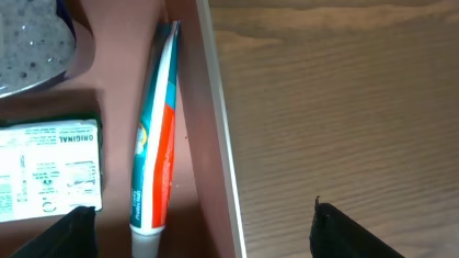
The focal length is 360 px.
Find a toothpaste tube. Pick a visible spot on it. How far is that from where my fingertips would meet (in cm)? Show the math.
Where the fingertips would meet: at (192, 223), depth ~ 9.5 cm
Toothpaste tube: at (151, 182), depth ~ 20.6 cm
Ahead = object depth - fingertip depth = 20.6 - 9.5 = 11.1 cm
Right of the fingertips ~ -2.5 cm
Down from the fingertips ~ 1.6 cm
Distance = sqrt(ahead**2 + right**2 + down**2) = sqrt(11.1**2 + (-2.5)**2 + 1.6**2) = 11.5 cm
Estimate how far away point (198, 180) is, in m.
0.223
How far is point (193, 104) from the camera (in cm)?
19.3
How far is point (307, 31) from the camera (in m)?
0.248
